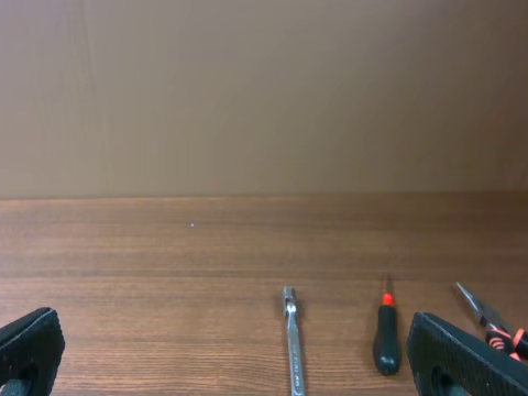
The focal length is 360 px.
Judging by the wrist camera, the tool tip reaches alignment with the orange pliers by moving down.
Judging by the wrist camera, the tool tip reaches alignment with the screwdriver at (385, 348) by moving down.
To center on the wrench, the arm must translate right.
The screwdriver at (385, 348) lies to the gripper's right.
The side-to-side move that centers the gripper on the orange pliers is 25.0 cm right.
